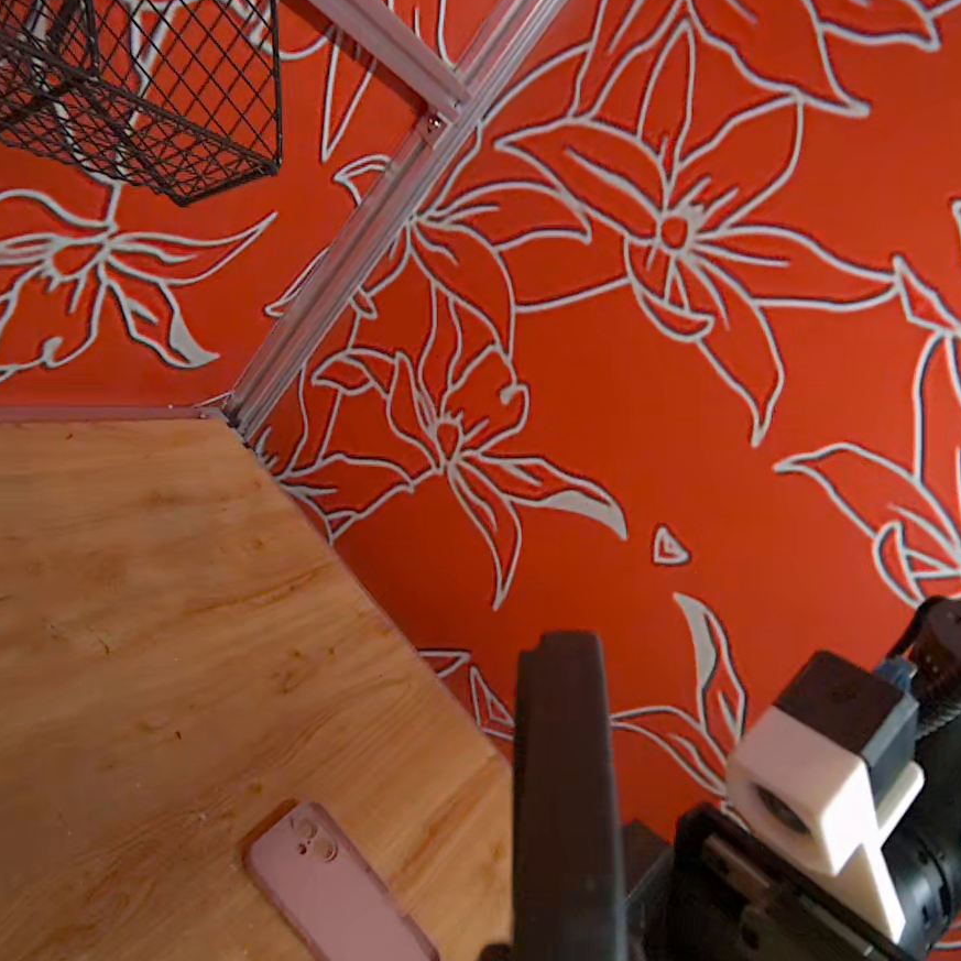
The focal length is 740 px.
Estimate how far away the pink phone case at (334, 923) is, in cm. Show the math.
Actual span ≈ 7.3 cm
Edges: (306, 946), (385, 882)
Apparent span = √((385 - 306)² + (946 - 882)²) = 102 px
Distance from the camera = focal length · actual span / apparent span = 740 · 7.3 / 102 = 53.0 cm
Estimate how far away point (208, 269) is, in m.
0.671
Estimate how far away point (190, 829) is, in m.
0.472
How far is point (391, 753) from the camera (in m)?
0.647
